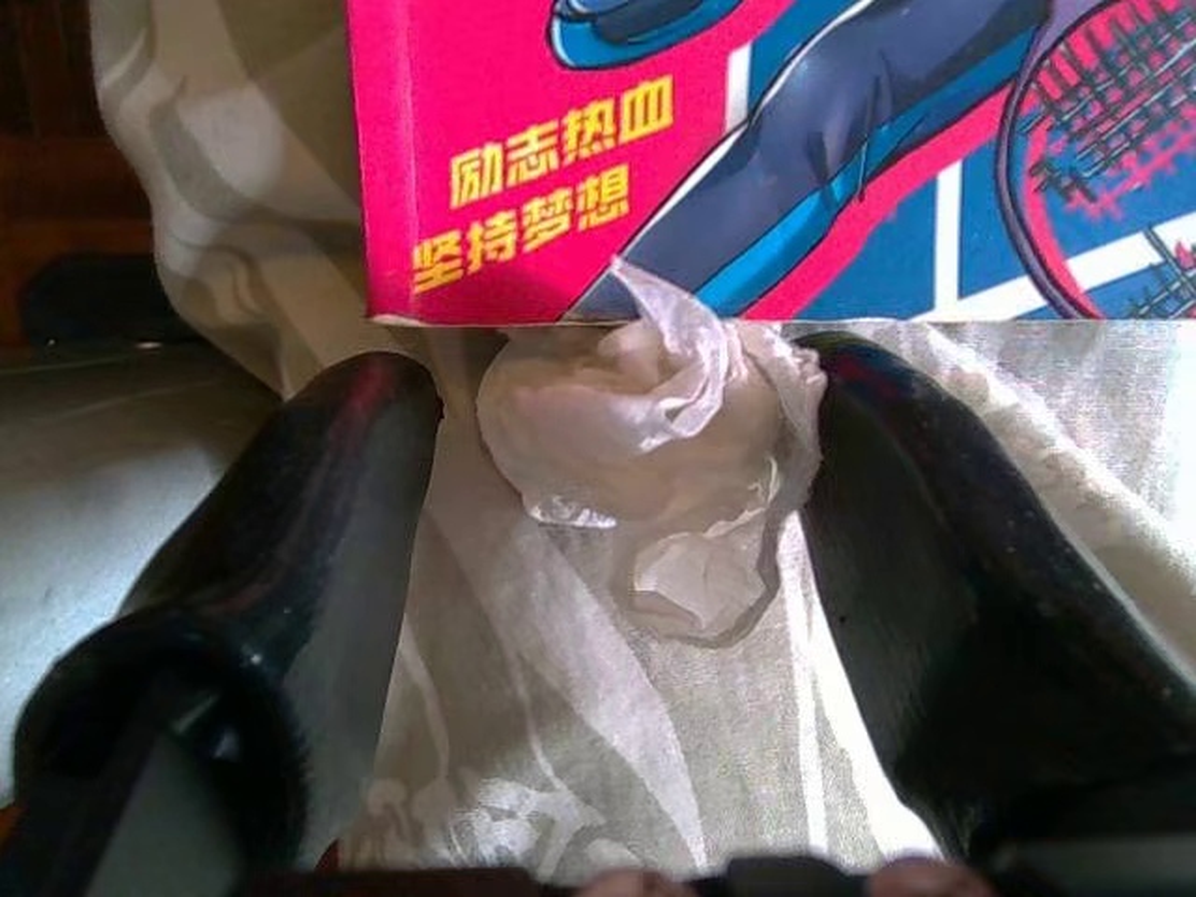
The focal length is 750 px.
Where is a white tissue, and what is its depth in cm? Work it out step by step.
Position in the image: (632, 434)
Edge pixels: (484, 378), (769, 505)
Size in the image = sqrt((769 - 484)^2 + (505 - 378)^2) = 312 px
Physical size: about 3.9 cm
Distance = focal length * physical size / size in the image = 750 * 3.9 / 312 = 9.4 cm
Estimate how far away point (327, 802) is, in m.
0.07
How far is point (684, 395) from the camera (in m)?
0.08
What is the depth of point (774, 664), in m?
0.12
